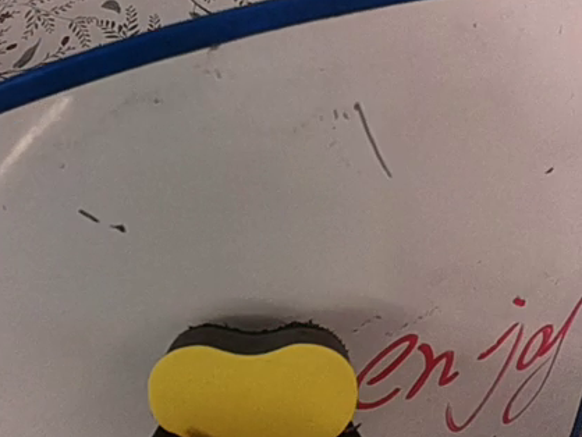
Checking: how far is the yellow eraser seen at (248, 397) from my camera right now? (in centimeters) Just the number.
8.2
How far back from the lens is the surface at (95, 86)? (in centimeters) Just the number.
7.8
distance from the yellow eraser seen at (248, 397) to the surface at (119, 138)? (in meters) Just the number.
0.053
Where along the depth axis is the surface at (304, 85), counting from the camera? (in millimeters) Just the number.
88
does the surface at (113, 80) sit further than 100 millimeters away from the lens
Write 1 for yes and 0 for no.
0
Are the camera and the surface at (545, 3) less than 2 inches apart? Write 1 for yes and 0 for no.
0
